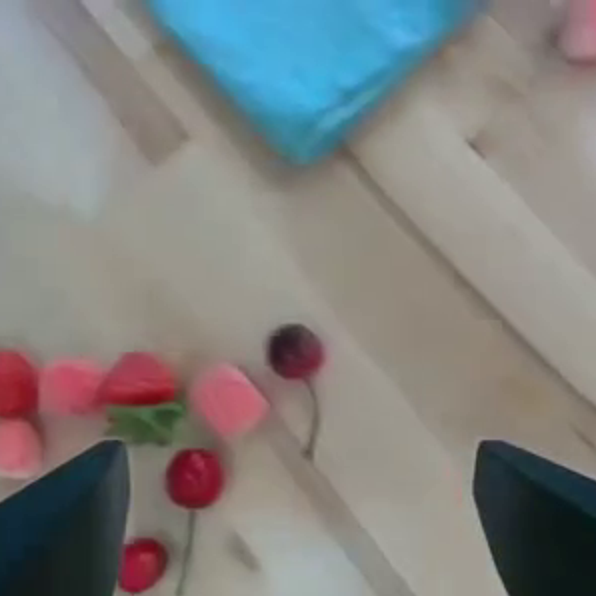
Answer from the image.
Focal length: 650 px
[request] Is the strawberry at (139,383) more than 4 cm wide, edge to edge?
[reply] No
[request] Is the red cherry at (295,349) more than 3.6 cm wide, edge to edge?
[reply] No
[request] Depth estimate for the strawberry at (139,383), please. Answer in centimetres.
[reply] 27.1 cm
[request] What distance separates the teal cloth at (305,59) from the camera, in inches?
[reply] 11.2 in
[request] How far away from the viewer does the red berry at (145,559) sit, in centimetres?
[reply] 26.6 cm
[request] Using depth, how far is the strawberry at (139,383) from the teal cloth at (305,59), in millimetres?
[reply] 159 mm
